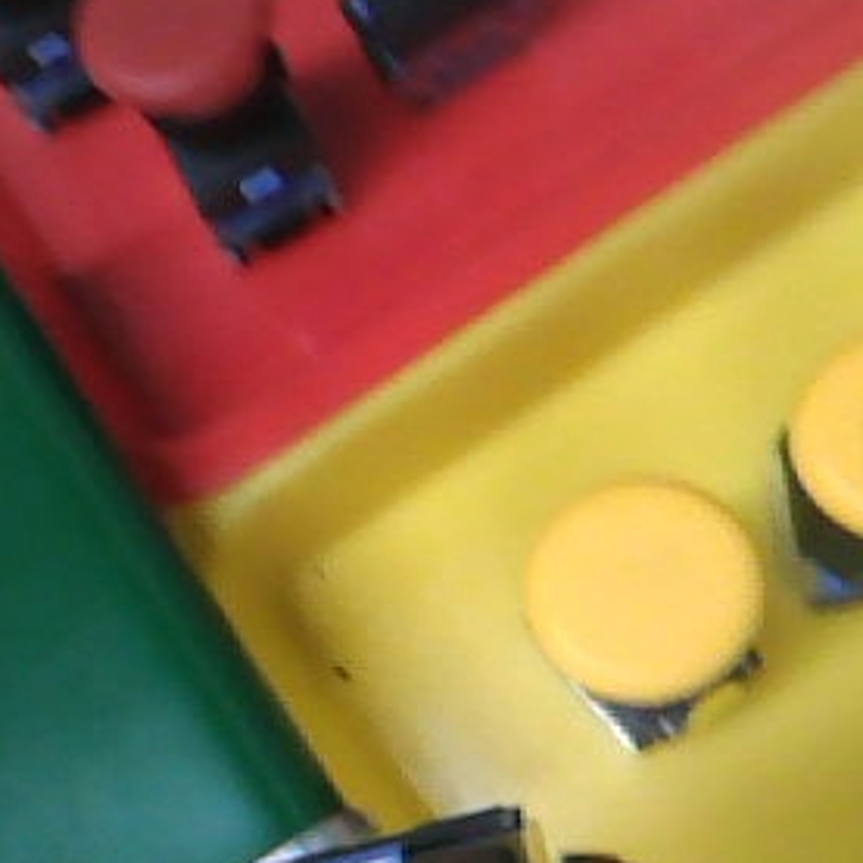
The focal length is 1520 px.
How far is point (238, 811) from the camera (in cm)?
25.8
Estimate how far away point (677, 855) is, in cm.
30.8
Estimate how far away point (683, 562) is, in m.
0.252
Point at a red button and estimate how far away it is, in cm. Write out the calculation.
Position in the image: (176, 10)
Edges: (79, 26), (269, 26)
Span in the image = 269 - 79 = 190 px
Real span ≈ 3.7 cm
Depth = focal length * real span / span in the image = 1520 * 3.7 / 190 = 29.6 cm
